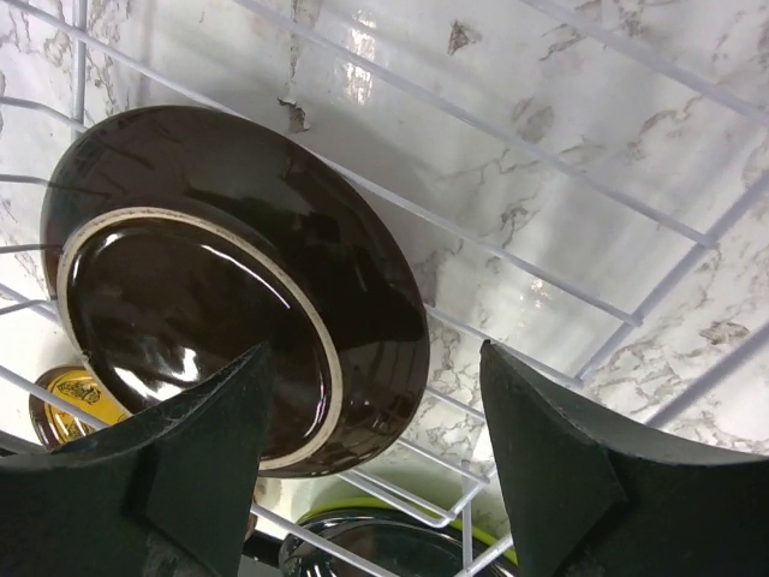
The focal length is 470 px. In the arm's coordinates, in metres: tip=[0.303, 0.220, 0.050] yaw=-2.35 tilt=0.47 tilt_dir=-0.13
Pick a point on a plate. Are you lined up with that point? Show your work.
Plate: at (212, 241)
Spot straight below the gripper: (376, 355)
Gap right in the image ≈ -0.047 m
Gap up in the image ≈ 0.036 m
Image right, in the arm's axes = (cos(yaw), sin(yaw)) = (cos(-2.35), sin(-2.35)) = (-0.703, -0.711)
Image up, in the arm's axes = (-sin(yaw), cos(yaw)) = (0.711, -0.703)
Move = gap right × image right + gap up × image up = -0.047 × (-0.703, -0.711) + 0.036 × (0.711, -0.703) = (0.059, 0.008) m
New position = tip + move = (0.303, 0.220) + (0.059, 0.008) = (0.362, 0.228) m
Length of the move = √(0.059² + 0.008²) = 0.060 m
Lined up (within 0.02 m)? 0.060 ≥ 0.02, so no
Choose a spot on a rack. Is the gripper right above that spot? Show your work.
Rack: at (434, 516)
Spot straight below the gripper: (376, 355)
Gap right in the image ≈ 0.018 m
Gap up in the image ≈ -0.129 m
Image right, in the arm's axes = (cos(yaw), sin(yaw)) = (cos(-2.35), sin(-2.35)) = (-0.703, -0.711)
Image up, in the arm's axes = (-sin(yaw), cos(yaw)) = (0.711, -0.703)
Move = gap right × image right + gap up × image up = 0.018 × (-0.703, -0.711) + (-0.129) × (0.711, -0.703) = (-0.104, 0.078) m
New position = tip + move = (0.303, 0.220) + (-0.104, 0.078) = (0.199, 0.298) m
Length of the move = √((-0.104)² + 0.078²) = 0.130 m
Lined up (within 0.02 m)? 0.130 ≥ 0.02, so no
